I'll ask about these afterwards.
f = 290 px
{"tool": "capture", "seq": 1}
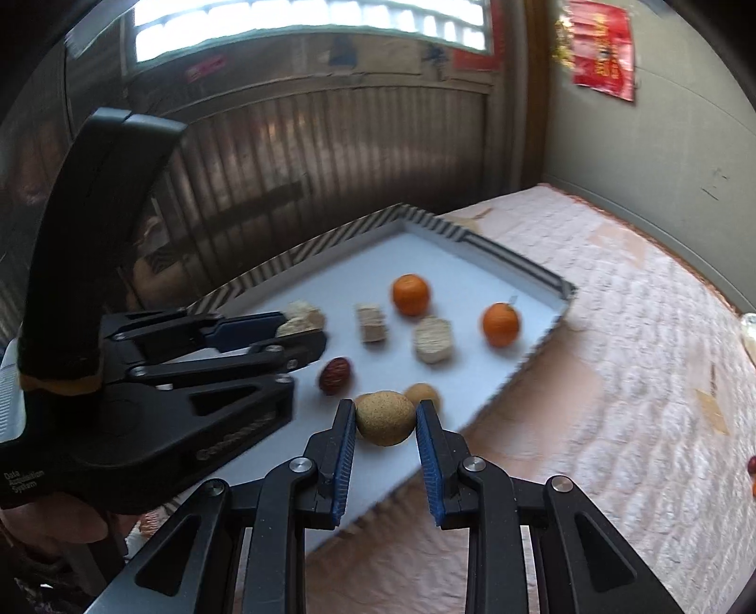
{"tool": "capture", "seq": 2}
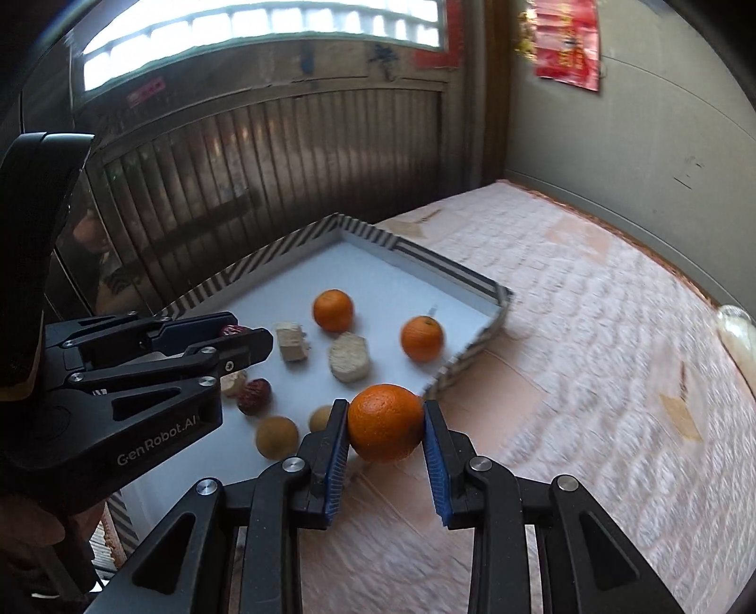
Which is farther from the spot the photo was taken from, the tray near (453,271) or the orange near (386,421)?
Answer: The tray.
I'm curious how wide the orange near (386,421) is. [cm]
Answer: 2.8 cm.
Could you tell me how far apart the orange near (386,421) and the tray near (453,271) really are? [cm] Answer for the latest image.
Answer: 17.6 cm.
